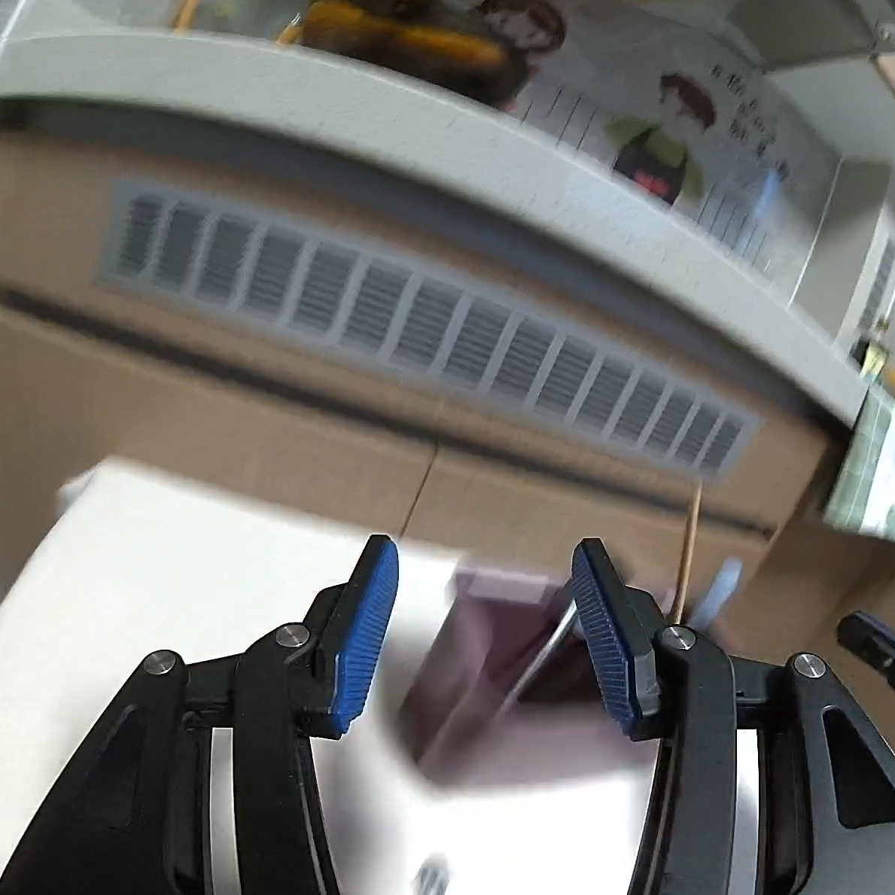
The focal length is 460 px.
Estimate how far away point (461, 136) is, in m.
0.238
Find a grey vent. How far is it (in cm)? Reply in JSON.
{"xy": [274, 275], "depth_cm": 27.3}
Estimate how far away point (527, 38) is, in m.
0.658
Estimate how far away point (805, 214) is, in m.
0.904
